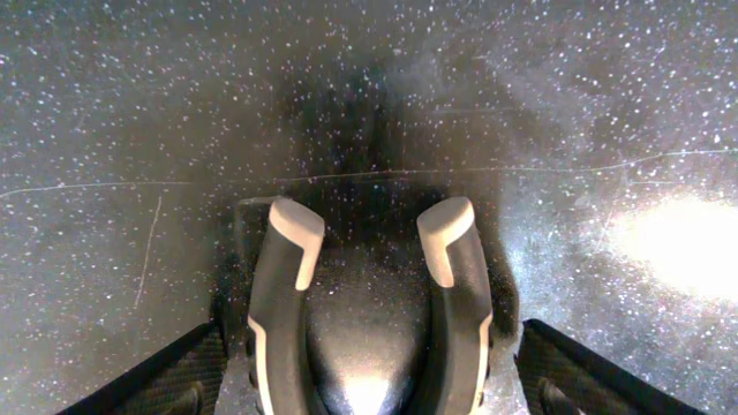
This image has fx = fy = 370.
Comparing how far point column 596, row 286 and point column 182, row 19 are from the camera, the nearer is point column 182, row 19.
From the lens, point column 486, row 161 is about 0.087 metres away.
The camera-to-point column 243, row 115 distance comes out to 0.081 metres.
